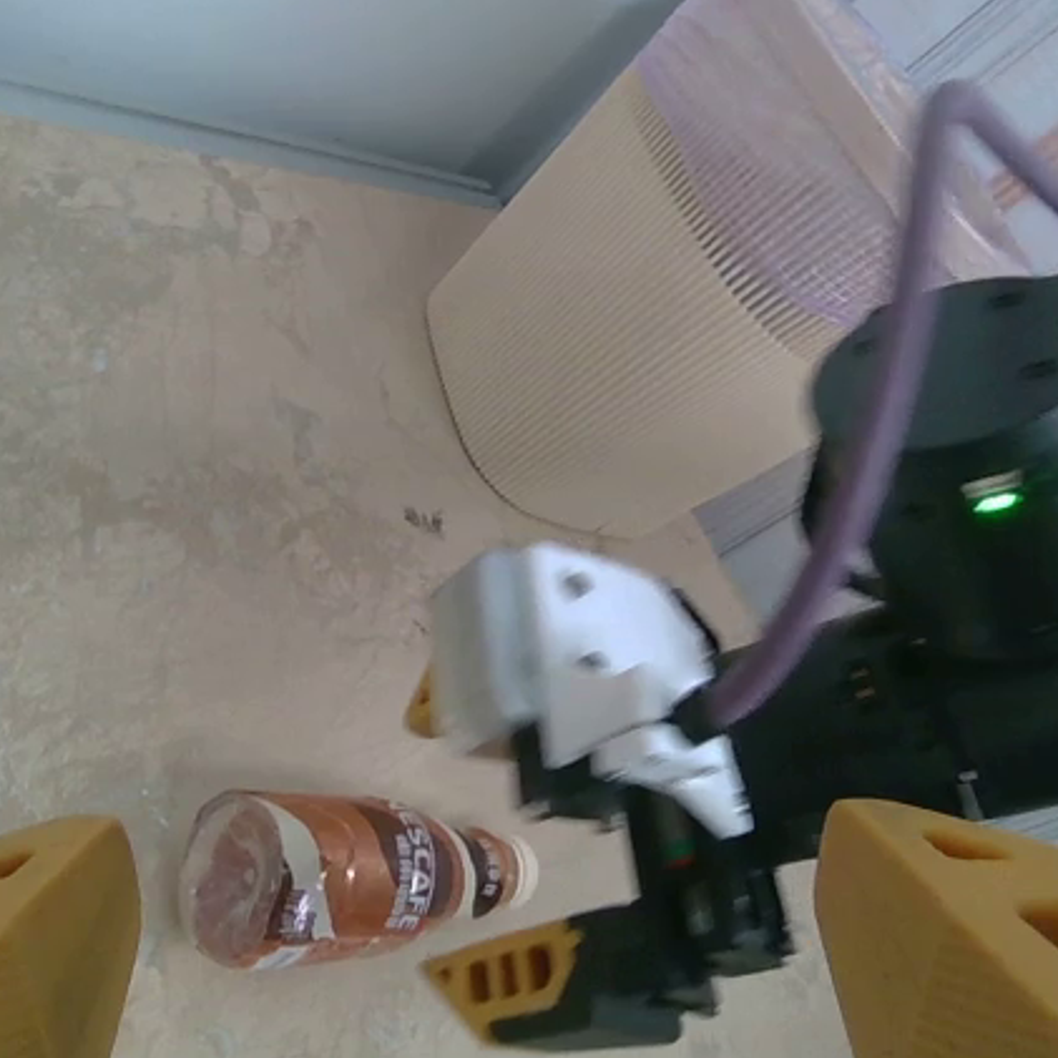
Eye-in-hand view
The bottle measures 52 millimetres across.
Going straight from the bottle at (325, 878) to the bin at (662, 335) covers 329 millimetres.
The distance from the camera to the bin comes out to 524 millimetres.
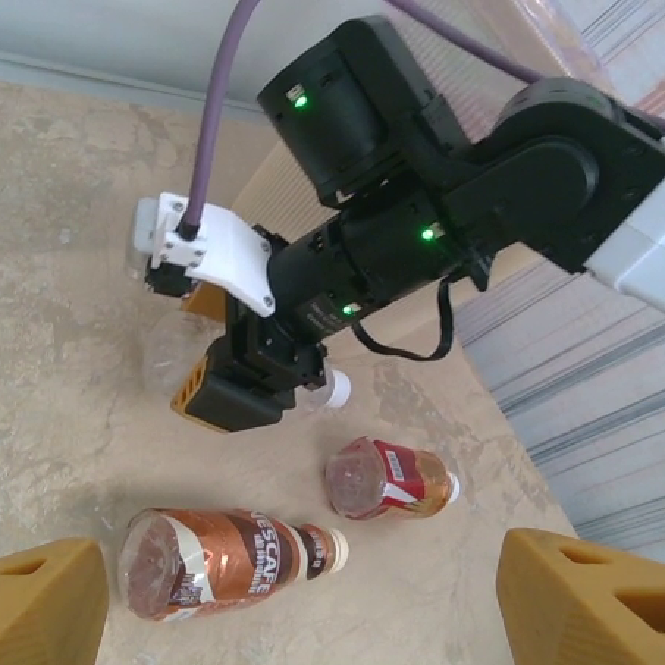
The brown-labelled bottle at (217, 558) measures 51 millimetres across.
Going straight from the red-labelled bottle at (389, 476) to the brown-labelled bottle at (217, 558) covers 171 millimetres.
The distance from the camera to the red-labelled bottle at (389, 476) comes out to 429 millimetres.
